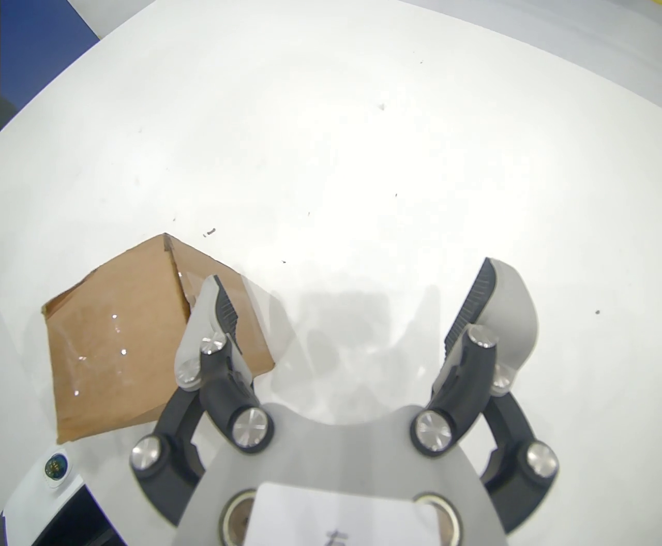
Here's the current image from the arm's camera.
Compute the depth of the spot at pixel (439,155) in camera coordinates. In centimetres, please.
22.8 cm
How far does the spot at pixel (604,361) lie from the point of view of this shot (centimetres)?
16.2 cm
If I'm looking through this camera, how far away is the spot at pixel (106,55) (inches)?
13.5 in
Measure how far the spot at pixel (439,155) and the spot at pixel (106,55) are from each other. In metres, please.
0.539 m
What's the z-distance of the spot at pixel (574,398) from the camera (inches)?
6.2 in
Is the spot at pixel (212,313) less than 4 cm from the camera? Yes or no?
No
